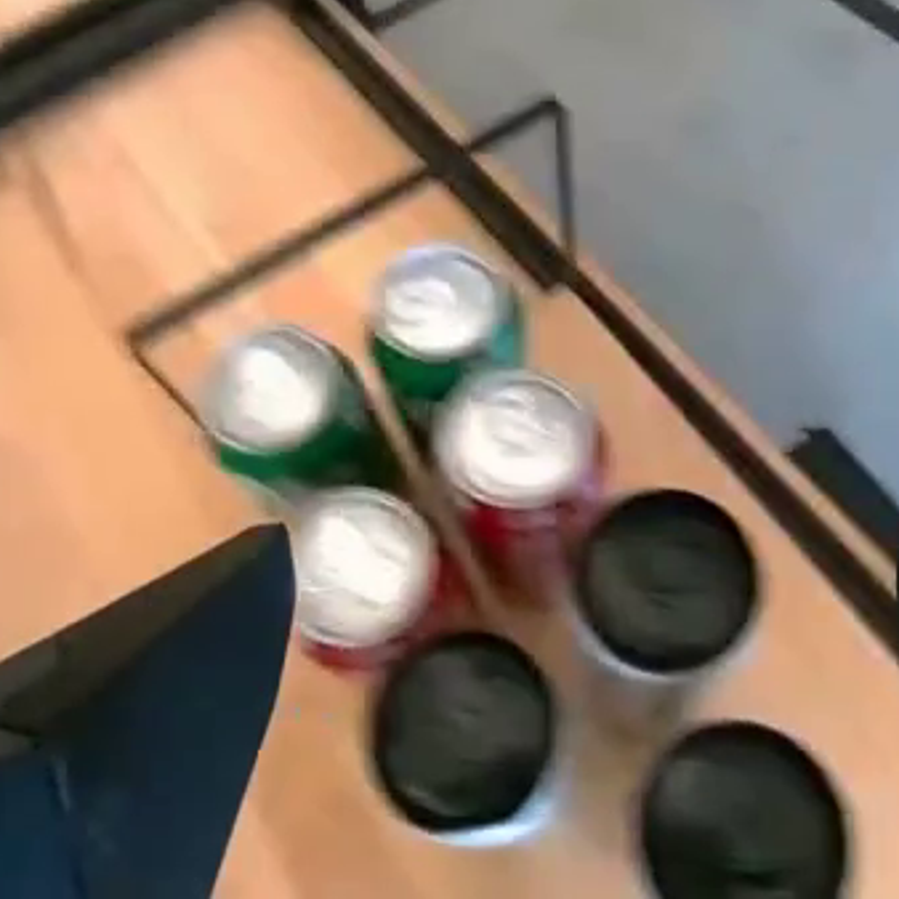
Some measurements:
Which vertical edge of the picture, right or left, is furthest from the green can at pixel [285, 408]?
right
Sorting the red can at pixel [381, 583] and the green can at pixel [285, 408] by pixel row counted from the top, largest first, which ends up first in the list: the green can at pixel [285, 408] or the red can at pixel [381, 583]?
the red can
Cropping in from just one edge, from which edge, bottom or top, would the green can at pixel [285, 408] survive longer than the red can at pixel [381, 583]?
bottom
If horizontal pixel positions are counted from the image's left edge, is the red can at pixel [381, 583]'s value smaller or larger than the gripper's?
smaller
